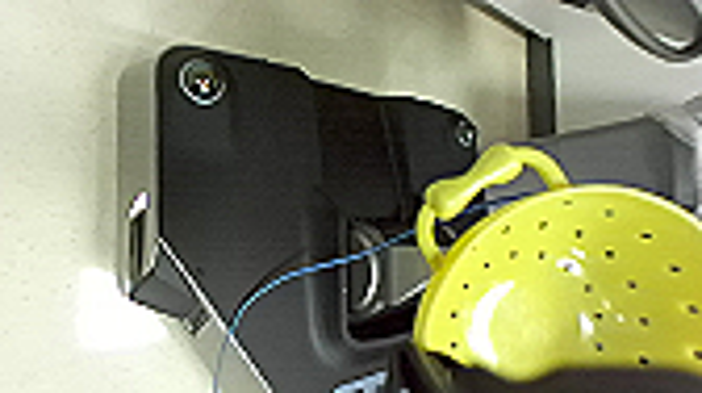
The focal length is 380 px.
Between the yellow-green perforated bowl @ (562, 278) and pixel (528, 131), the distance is 1532 mm.
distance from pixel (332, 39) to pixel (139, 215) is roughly 688 mm
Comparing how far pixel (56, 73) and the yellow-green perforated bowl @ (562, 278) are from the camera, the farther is pixel (56, 73).
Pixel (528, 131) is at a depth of 1520 mm.
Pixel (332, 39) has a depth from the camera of 960 mm.
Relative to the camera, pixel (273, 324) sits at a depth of 468 mm.
